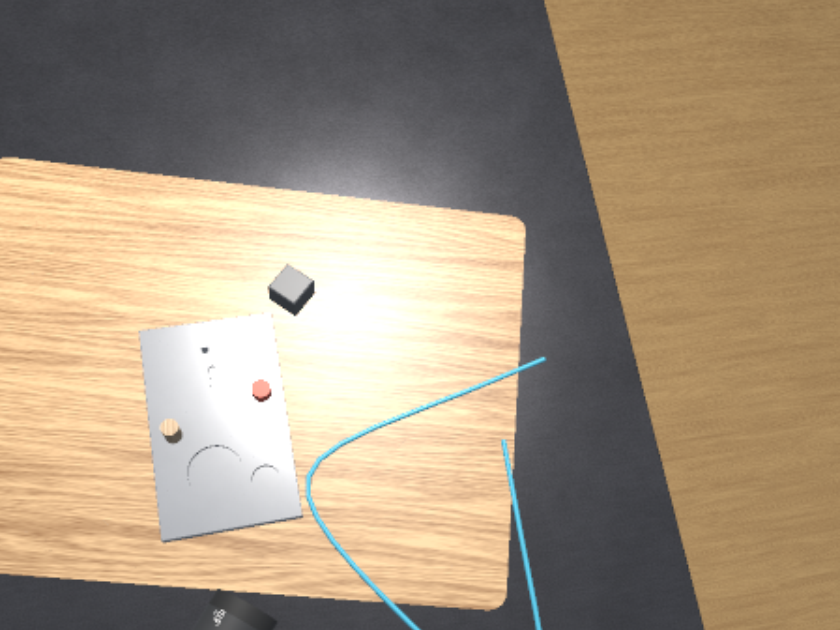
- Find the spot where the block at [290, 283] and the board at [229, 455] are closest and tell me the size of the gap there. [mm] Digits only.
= 13
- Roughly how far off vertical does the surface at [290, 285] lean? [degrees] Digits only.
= 89
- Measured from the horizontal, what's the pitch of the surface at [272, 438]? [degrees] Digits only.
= 0
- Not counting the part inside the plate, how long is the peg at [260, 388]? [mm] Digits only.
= 15
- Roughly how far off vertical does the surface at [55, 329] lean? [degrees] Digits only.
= 90
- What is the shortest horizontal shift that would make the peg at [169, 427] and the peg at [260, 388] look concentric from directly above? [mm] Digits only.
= 90
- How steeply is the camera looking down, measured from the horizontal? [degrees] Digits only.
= 66
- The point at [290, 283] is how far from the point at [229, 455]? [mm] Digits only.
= 179
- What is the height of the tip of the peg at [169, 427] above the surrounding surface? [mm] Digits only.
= 26
